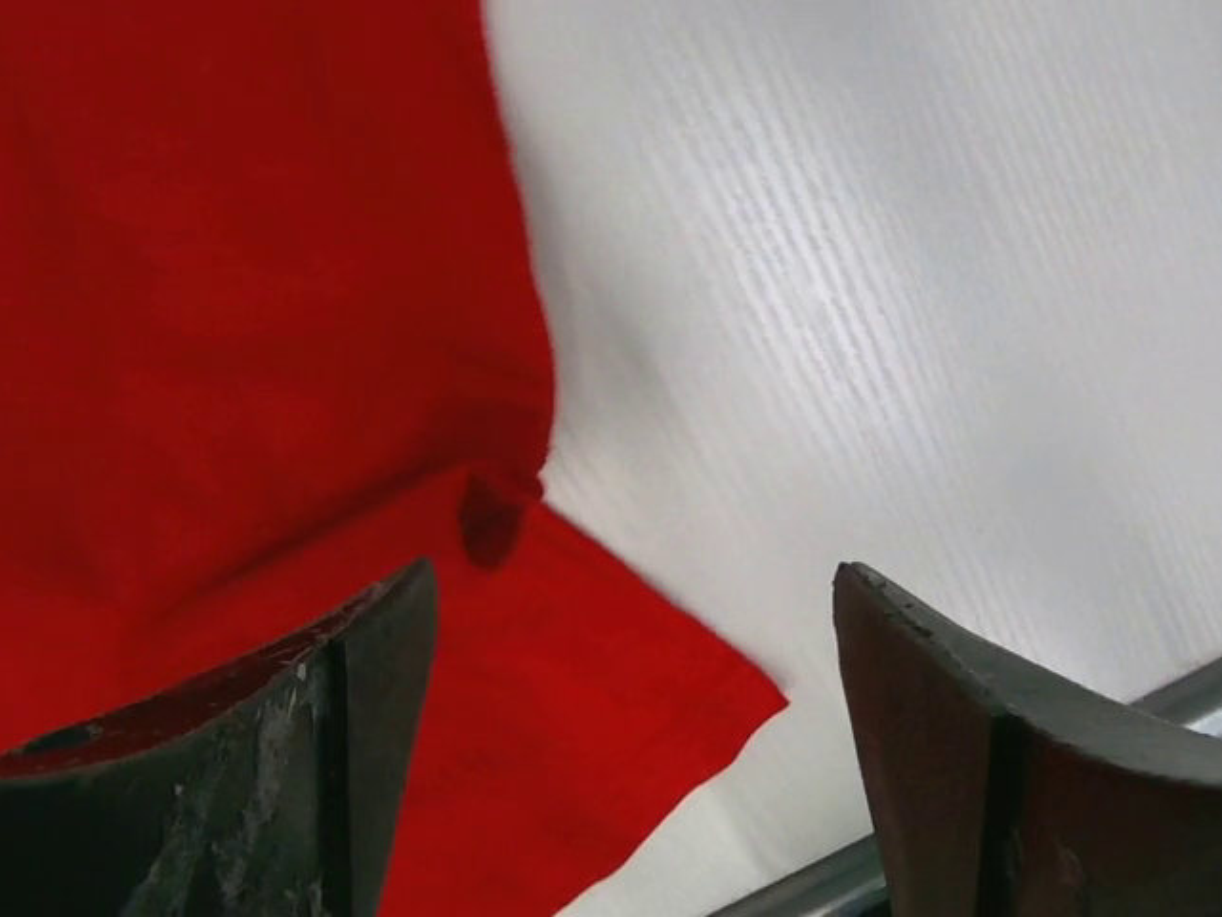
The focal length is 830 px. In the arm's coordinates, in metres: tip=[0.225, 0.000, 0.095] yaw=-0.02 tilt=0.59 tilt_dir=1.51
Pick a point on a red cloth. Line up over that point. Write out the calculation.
Red cloth: at (201, 373)
Going straight down, the gripper lands at: (630, 459)
Gap right in the image: about -0.109 m
Gap up in the image: about 0.024 m
Image right, in the arm's axes = (cos(yaw), sin(yaw)) = (cos(-0.02), sin(-0.02)) = (1.000, -0.020)
Image up, in the arm's axes = (-sin(yaw), cos(yaw)) = (0.020, 1.000)
Move = gap right * image right + gap up * image up = -0.109 * (1.000, -0.020) + 0.024 * (0.020, 1.000) = (-0.109, 0.026) m
New position = tip + move = (0.225, 0.000) + (-0.109, 0.026) = (0.116, 0.026) m
Distance to move = sqrt((-0.109)^2 + 0.026^2) = 0.112 m
Lined up to begin with (within 0.02 m)? 0.112 >= 0.02, so no
